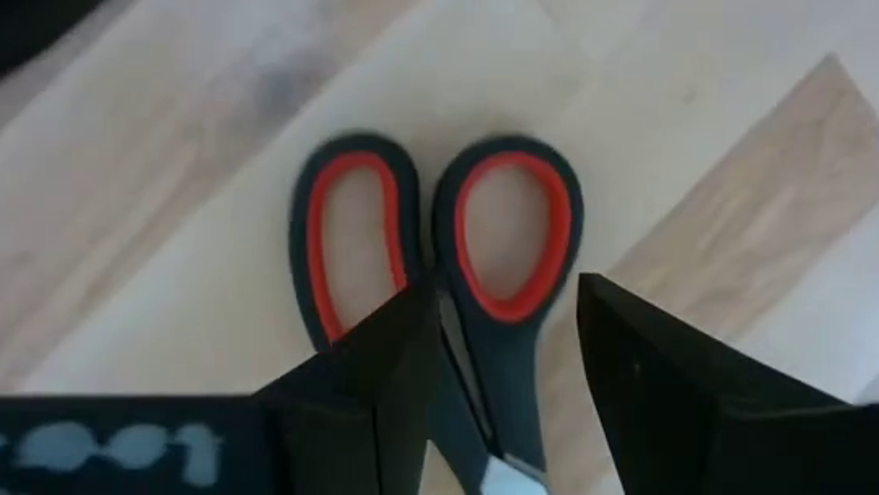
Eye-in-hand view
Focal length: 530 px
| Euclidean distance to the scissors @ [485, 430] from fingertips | 5.0 centimeters. |
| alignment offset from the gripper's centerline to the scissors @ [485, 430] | Left by 0.5 centimeters, down by 4.8 centimeters. |
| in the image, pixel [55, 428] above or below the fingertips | Below. |
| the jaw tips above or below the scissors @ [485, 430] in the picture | Above. |
